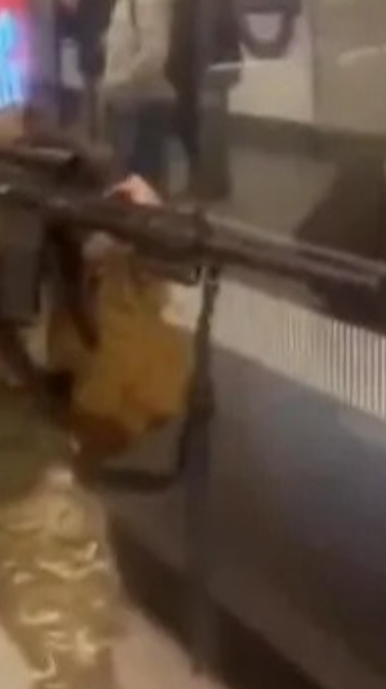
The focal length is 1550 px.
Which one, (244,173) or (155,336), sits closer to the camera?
(155,336)

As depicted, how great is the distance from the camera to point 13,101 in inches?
79.7

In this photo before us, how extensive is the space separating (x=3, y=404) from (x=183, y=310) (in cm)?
34

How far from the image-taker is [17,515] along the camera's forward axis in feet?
5.26

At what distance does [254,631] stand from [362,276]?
58cm

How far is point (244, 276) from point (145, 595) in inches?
25.0

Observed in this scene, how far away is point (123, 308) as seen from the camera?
161 cm

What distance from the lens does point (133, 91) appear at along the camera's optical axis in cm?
214

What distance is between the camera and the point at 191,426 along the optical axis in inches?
72.8

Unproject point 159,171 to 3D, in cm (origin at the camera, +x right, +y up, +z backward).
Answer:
(-4, 23, -204)

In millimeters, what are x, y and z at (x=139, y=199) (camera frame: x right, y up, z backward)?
(-54, 146, -1560)

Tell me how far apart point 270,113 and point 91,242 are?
0.41 meters

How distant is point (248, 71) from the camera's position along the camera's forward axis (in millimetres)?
1920

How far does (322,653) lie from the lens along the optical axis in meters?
1.83

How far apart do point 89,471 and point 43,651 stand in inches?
7.9

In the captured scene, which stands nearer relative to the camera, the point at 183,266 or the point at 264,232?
the point at 183,266

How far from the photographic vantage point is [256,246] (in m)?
1.49

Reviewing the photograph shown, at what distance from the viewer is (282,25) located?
1.85 m

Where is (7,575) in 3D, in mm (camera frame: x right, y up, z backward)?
(-194, -240, -1631)

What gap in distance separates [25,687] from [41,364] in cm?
65

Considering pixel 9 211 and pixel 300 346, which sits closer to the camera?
pixel 9 211
